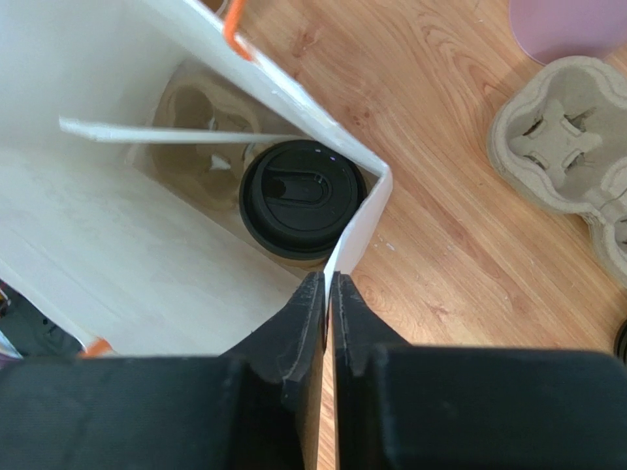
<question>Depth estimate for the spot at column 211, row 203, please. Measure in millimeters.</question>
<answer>391</answer>
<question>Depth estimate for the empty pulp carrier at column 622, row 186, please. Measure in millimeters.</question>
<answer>303</answer>
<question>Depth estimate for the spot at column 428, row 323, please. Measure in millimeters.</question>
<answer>396</answer>
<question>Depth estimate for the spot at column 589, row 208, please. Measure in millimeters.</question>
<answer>308</answer>
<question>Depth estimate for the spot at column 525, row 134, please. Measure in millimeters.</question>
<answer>352</answer>
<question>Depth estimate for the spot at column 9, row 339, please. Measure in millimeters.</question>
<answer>460</answer>
